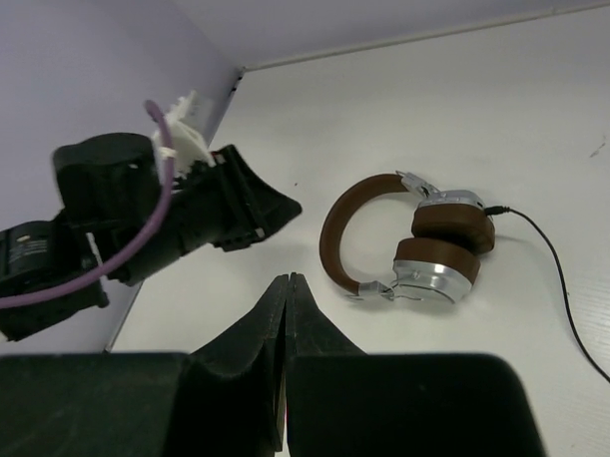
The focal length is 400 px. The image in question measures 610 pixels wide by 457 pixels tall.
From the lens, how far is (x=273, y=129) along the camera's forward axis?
0.70 metres

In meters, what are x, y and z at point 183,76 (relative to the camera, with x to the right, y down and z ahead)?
(-0.246, -0.308, 0.797)

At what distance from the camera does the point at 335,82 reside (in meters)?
0.65

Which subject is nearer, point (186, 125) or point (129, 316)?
point (186, 125)

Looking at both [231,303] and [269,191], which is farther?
[231,303]

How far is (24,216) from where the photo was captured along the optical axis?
2.109 ft

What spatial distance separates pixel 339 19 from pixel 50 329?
73.3 centimetres

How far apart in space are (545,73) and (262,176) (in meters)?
0.41

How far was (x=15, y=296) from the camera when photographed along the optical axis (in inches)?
10.21

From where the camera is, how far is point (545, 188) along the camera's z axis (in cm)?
38.8

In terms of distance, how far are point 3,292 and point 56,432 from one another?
0.29m

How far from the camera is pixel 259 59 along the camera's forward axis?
2.725ft

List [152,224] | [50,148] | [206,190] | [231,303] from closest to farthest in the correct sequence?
[152,224], [206,190], [231,303], [50,148]

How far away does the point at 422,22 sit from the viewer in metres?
0.58

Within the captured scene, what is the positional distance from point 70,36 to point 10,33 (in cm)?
8.2

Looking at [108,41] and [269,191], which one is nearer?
[269,191]

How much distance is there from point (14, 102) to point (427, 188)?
63.3cm

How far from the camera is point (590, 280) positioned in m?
0.33

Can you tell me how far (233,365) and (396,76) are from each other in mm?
583

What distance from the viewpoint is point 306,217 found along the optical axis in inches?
22.05

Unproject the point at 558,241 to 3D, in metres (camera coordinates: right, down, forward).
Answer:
(0.234, 0.012, 0.361)

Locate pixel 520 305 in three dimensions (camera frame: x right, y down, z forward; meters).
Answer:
(0.197, 0.071, 0.358)

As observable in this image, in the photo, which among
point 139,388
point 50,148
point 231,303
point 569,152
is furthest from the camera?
point 50,148
